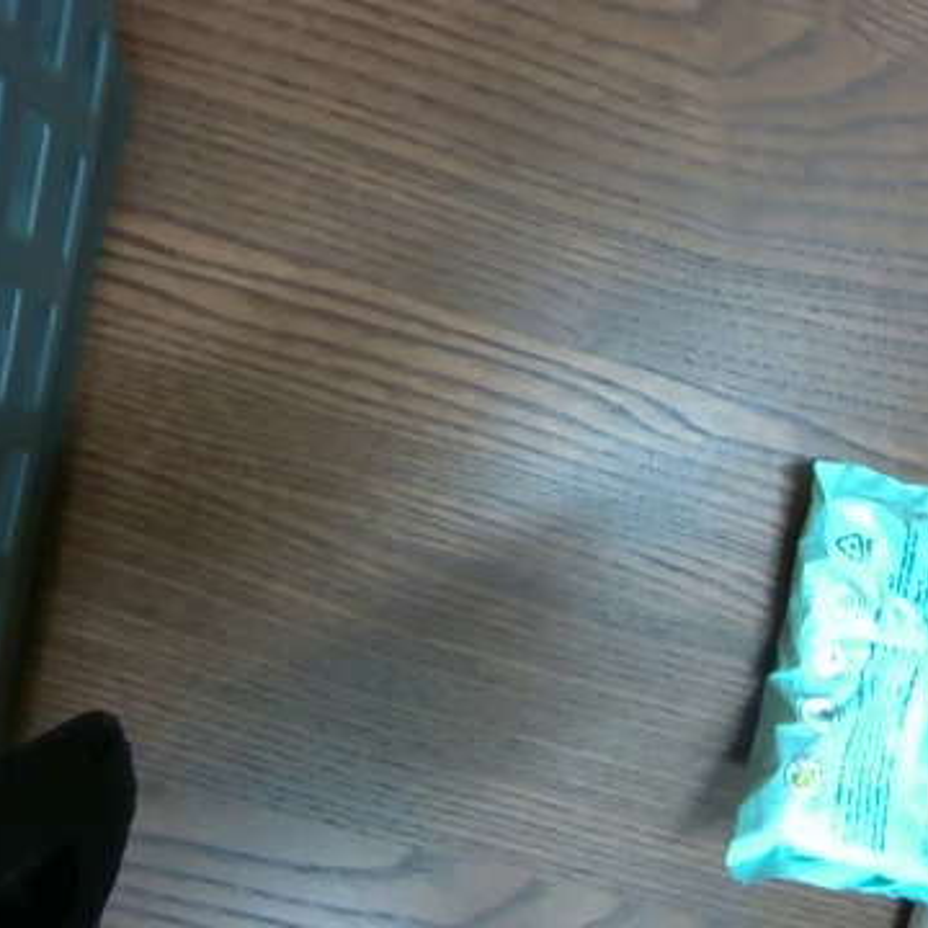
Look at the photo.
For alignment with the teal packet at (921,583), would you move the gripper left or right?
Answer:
right
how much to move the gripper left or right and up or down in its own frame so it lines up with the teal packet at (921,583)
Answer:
right by 109 mm, then down by 69 mm
